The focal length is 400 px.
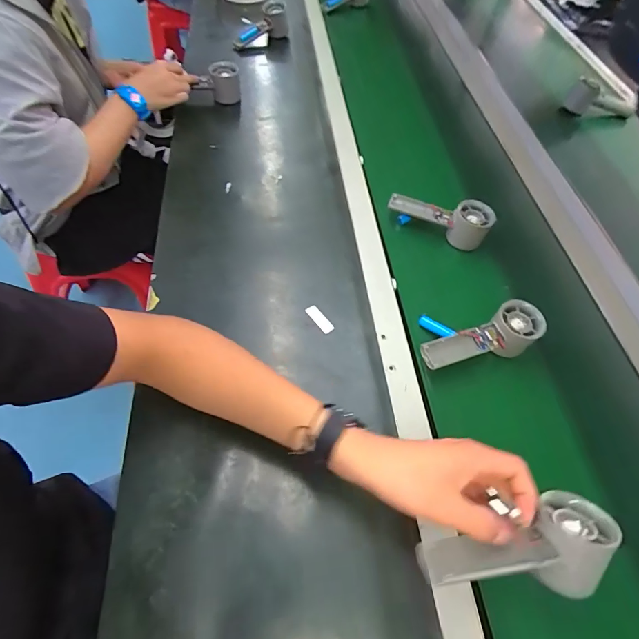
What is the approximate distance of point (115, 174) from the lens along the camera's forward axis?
2.490 ft

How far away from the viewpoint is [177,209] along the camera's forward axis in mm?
695

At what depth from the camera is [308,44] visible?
3.111 ft

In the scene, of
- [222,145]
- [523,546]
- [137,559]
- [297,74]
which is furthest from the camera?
[297,74]

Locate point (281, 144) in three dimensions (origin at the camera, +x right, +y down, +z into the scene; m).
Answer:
(-0.069, -0.320, 0.726)

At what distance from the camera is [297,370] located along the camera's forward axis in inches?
19.52

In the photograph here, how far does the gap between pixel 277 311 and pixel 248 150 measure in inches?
13.77

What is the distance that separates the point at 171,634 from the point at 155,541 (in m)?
0.077

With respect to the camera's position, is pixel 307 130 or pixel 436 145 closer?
pixel 307 130

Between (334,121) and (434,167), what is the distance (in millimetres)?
1143

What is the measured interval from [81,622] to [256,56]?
1.048 meters

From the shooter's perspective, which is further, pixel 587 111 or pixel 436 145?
pixel 436 145

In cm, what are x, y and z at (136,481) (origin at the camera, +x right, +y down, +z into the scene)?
(-18.7, 16.6, 40.6)

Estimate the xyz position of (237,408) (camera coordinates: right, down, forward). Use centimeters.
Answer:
(-8.2, 8.8, 39.2)

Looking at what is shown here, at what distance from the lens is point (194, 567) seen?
0.379 metres

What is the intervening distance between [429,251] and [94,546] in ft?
1.976

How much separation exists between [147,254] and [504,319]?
72.8 centimetres

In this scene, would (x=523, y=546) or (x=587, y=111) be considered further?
(x=587, y=111)

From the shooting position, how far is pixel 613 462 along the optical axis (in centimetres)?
65.2

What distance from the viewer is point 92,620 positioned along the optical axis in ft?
1.362

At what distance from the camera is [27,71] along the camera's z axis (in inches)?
20.77

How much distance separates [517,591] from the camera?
65.3 cm

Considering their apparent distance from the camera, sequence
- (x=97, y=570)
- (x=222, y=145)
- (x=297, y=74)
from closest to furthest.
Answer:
(x=97, y=570)
(x=222, y=145)
(x=297, y=74)
